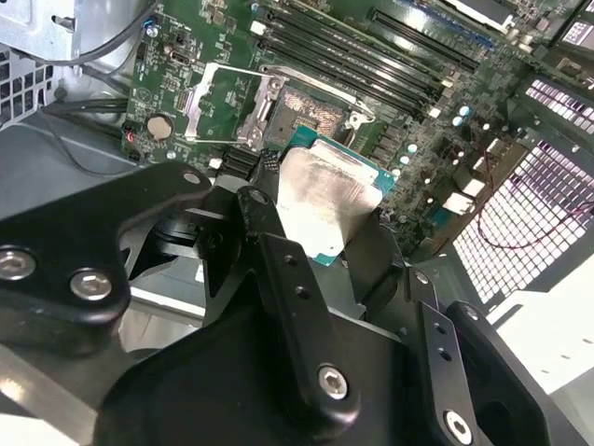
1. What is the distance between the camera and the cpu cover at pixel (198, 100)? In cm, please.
That's 30.0 cm.
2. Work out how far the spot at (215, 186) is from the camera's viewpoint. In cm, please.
About 11.6 cm.
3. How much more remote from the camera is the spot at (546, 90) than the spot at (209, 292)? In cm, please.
by 15.8 cm
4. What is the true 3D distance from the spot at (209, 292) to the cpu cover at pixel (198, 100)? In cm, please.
I get 23.6 cm.
